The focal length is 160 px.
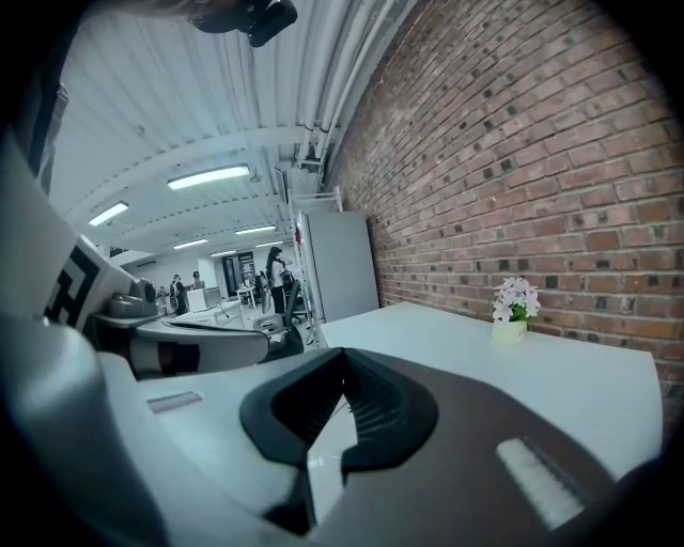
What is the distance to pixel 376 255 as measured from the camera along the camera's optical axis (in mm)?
1381

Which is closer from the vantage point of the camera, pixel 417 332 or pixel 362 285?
pixel 417 332

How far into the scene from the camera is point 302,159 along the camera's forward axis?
187.2 centimetres

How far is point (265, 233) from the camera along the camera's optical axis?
12.299ft

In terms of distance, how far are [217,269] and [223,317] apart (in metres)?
2.776

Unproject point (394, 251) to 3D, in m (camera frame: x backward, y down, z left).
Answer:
(-1.117, -0.125, -0.358)

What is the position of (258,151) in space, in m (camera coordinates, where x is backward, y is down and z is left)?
(-1.848, -1.694, 1.242)

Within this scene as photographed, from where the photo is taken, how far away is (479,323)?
526 mm

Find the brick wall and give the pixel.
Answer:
[535,138]

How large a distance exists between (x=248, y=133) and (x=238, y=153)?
0.533m

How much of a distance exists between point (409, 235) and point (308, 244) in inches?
27.84

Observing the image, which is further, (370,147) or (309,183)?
(309,183)

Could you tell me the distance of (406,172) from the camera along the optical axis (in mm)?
838

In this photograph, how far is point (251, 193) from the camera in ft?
9.808

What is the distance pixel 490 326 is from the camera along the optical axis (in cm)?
47.6

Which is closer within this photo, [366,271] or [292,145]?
[366,271]

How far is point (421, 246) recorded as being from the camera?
0.860m

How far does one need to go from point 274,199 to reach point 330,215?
2.855 meters
